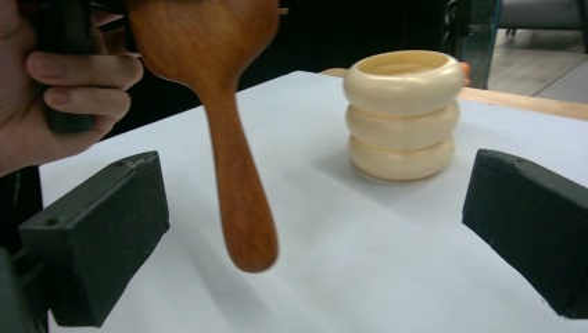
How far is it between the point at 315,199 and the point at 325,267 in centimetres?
7.9

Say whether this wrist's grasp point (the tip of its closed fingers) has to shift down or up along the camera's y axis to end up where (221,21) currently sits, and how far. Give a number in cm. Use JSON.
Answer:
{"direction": "up", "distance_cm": 7.2}

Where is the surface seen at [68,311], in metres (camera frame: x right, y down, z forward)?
(-0.045, 0.029, 0.060)

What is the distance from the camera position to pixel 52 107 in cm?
18.4

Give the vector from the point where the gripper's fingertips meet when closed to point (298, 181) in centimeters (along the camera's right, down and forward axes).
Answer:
(-0.3, 0.9, 20.0)

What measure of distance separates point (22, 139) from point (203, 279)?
151mm

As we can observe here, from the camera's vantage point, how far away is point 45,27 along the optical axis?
0.570 ft

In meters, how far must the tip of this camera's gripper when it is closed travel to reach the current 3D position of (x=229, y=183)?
0.056

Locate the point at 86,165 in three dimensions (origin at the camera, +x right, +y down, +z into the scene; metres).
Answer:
(-0.293, 0.000, 0.424)

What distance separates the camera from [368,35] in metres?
1.259

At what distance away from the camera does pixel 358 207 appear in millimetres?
265

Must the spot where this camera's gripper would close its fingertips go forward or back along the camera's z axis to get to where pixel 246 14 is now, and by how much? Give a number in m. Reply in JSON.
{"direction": "forward", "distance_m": 0.023}

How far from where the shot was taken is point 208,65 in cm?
14.1

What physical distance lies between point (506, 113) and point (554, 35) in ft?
12.534

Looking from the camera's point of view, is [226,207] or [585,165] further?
[585,165]

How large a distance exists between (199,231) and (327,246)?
0.118 metres

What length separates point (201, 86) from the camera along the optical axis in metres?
0.145

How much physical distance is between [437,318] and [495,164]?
0.132 metres

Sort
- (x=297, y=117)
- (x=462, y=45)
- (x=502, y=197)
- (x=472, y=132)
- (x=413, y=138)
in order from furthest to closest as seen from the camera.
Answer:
(x=462, y=45)
(x=297, y=117)
(x=472, y=132)
(x=413, y=138)
(x=502, y=197)

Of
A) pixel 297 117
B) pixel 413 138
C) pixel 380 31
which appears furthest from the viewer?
pixel 380 31

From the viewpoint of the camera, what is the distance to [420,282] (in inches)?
7.66

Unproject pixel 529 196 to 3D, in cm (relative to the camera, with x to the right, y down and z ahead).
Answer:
(5.6, 0.7, 7.1)

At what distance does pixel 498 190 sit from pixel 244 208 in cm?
10.8

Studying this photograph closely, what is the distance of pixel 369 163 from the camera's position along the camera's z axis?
0.945ft

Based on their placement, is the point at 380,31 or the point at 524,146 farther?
the point at 380,31

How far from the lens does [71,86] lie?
0.600ft

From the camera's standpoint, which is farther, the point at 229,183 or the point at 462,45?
the point at 462,45
